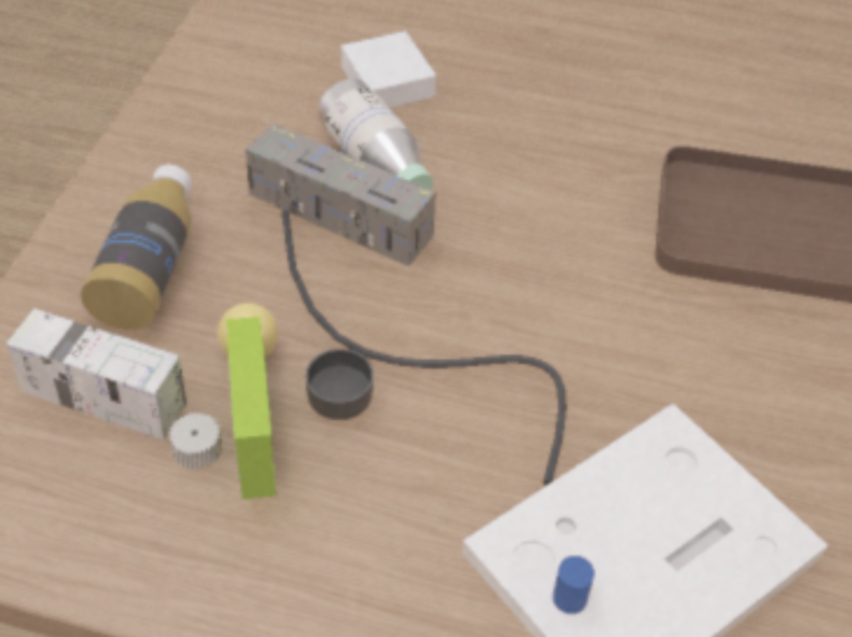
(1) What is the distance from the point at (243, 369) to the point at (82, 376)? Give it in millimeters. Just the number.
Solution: 112
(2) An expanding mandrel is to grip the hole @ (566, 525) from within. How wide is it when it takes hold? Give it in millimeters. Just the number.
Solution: 13
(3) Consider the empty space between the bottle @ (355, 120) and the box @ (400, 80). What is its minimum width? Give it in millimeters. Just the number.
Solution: 7
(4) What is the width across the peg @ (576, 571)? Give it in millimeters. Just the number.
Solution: 22
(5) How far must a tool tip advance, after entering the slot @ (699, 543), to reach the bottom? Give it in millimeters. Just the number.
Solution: 14
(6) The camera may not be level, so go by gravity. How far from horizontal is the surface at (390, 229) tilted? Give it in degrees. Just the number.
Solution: 90
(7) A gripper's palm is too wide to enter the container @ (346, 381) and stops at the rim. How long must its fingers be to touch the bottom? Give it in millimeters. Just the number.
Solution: 16
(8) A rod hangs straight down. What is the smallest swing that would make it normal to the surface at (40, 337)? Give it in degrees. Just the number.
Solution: 0
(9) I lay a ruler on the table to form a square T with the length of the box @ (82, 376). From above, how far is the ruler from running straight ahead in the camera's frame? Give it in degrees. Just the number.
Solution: 20
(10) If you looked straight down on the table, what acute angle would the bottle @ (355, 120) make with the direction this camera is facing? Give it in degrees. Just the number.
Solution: 34
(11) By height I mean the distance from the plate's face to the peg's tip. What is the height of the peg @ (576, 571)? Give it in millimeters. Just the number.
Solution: 32
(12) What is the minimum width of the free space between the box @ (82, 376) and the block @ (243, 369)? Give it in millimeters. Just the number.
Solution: 33
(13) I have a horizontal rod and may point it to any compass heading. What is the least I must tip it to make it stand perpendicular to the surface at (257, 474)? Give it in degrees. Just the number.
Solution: 0
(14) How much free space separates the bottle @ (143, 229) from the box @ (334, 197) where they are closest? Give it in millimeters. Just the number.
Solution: 45
